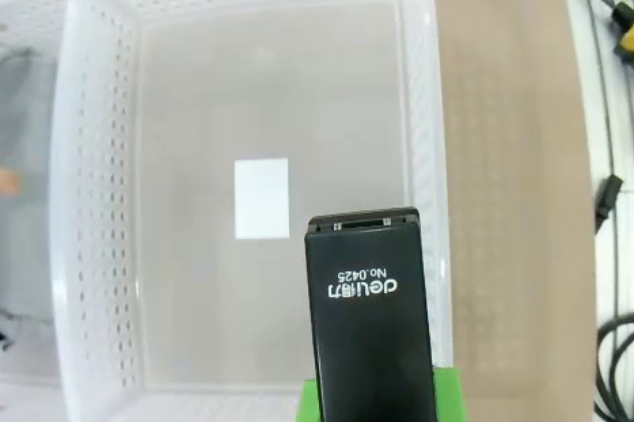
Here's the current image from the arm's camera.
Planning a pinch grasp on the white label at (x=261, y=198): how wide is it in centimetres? Approximately 3.5 cm.
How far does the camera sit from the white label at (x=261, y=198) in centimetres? Approximately 30.9 cm.
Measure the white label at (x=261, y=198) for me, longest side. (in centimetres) Approximately 5.0 cm.
